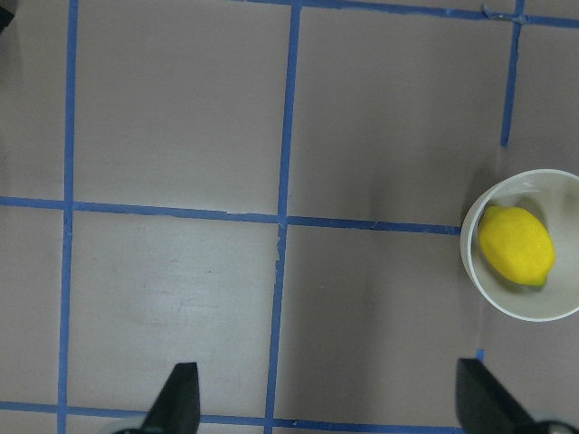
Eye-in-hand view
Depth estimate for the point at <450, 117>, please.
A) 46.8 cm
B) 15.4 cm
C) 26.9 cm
A) 46.8 cm
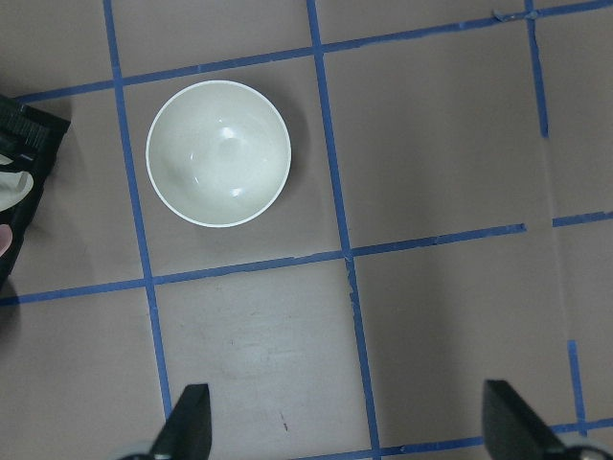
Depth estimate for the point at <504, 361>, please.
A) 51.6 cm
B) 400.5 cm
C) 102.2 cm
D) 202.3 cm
A) 51.6 cm
